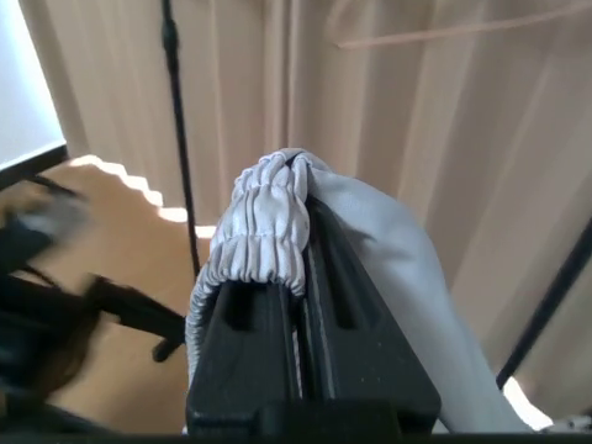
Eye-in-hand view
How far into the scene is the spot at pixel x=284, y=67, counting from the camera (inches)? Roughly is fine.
Roughly 36 inches
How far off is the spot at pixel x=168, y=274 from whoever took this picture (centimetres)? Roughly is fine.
Roughly 125 centimetres
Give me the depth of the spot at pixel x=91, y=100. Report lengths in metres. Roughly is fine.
Roughly 1.33 metres
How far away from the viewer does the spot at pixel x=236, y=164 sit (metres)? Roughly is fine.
Roughly 1.14 metres
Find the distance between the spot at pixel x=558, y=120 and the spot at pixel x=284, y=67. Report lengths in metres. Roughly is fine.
Roughly 0.53 metres
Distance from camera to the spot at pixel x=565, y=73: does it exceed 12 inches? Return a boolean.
True
